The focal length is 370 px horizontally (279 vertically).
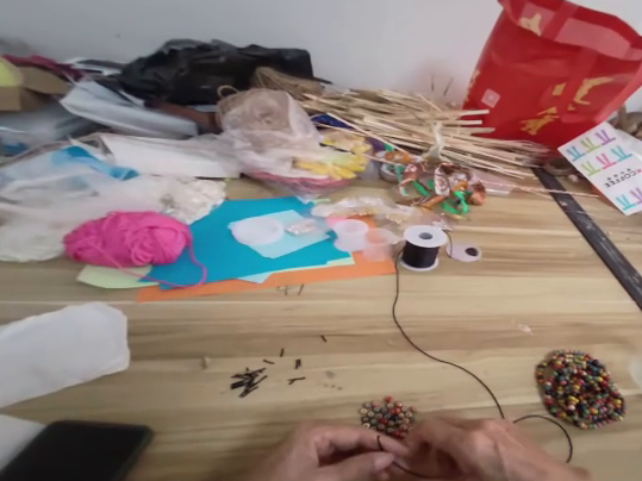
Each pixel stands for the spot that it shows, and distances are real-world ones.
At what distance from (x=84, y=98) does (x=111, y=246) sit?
0.412 m

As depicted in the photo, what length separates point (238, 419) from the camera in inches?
14.63

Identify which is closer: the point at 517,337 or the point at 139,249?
the point at 517,337

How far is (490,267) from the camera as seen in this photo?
520 millimetres

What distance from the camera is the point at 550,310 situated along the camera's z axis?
1.427 ft

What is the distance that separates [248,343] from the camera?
1.451 ft

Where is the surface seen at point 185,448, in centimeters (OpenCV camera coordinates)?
(-10.3, 22.6, 35.5)

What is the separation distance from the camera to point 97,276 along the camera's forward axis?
1.766ft

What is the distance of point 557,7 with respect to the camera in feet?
1.864

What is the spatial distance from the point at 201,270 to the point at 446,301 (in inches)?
12.49

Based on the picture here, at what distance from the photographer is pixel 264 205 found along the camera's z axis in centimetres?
66.4

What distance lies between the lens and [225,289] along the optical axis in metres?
0.518

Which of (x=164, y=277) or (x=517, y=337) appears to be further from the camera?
(x=164, y=277)

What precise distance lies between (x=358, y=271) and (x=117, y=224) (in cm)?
28.0

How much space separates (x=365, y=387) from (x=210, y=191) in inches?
18.44

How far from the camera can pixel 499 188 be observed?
716mm

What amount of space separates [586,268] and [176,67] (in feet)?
2.573

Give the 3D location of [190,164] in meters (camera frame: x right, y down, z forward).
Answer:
(-0.197, -0.166, 0.729)

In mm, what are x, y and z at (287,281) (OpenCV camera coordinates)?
(-37, 71, 522)

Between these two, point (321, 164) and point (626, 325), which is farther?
point (321, 164)

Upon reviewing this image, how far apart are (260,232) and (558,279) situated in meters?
0.452
